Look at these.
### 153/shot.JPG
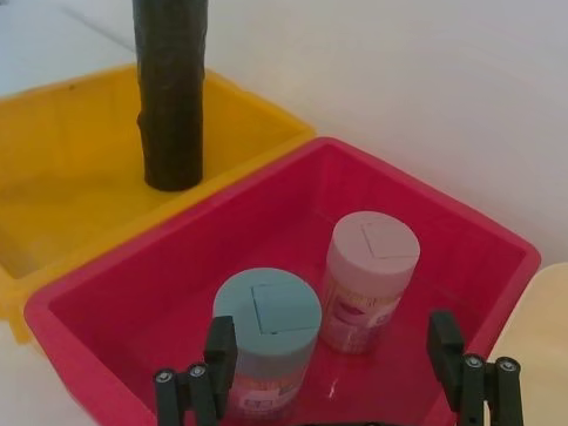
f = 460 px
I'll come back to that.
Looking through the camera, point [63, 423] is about 9.5 in away.
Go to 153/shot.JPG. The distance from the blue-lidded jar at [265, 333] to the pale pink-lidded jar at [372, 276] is 2.7 in.
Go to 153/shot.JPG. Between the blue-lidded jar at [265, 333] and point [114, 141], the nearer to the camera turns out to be the blue-lidded jar at [265, 333].
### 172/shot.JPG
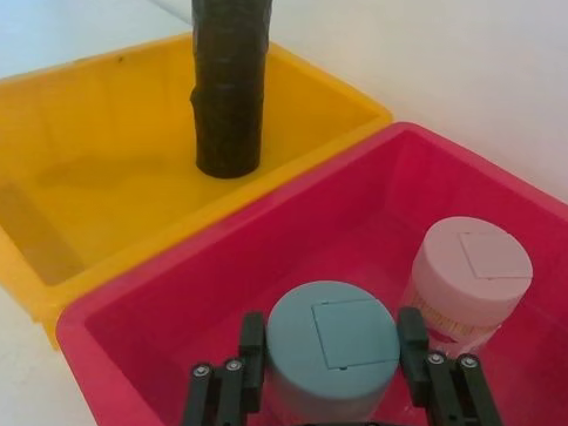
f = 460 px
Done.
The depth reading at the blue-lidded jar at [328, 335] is 6.5 in.
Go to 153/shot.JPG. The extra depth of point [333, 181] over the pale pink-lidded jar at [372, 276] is 4.7 in.
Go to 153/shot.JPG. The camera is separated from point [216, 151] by 16.6 in.
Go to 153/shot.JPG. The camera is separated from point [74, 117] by 14.5 in.
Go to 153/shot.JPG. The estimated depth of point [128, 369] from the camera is 10.3 in.
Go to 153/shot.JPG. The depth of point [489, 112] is 12.7 in.
